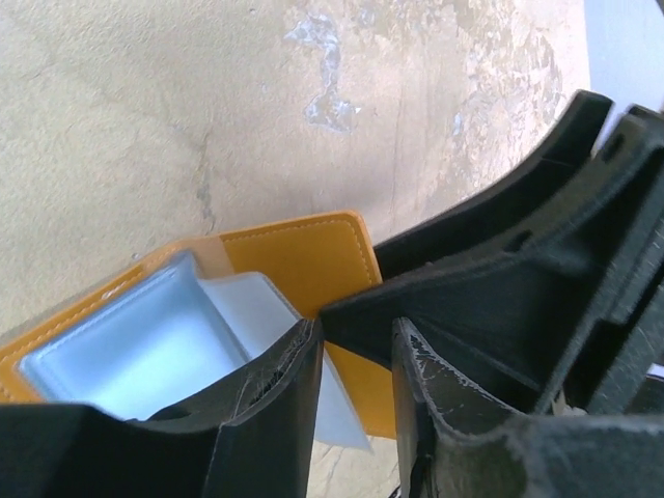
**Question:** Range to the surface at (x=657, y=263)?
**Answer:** Approx. 0.098 metres.

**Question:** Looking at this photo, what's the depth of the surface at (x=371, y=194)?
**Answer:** Approx. 0.257 metres.

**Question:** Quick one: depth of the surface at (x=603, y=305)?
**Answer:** Approx. 0.106 metres.

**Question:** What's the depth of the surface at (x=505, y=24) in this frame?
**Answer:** Approx. 0.329 metres.

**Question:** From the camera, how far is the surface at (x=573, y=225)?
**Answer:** Approx. 0.104 metres.

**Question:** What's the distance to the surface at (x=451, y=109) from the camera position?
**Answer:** Approx. 0.297 metres.

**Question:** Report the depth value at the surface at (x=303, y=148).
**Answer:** Approx. 0.224 metres.

